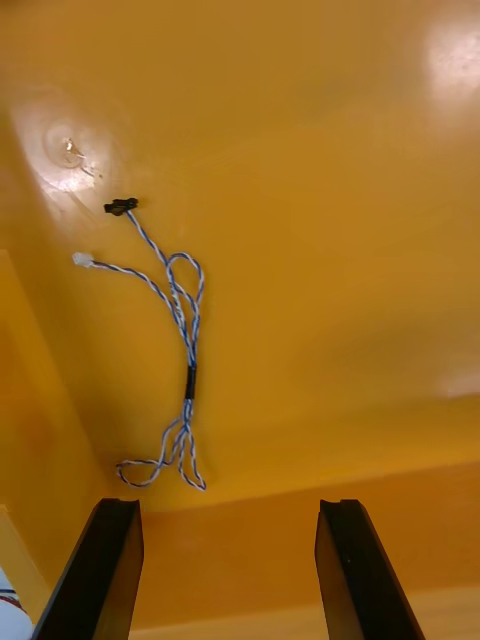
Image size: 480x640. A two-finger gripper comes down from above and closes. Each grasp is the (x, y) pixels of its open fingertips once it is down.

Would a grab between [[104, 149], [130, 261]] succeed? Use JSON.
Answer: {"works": true}

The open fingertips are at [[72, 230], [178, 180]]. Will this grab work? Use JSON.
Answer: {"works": true}

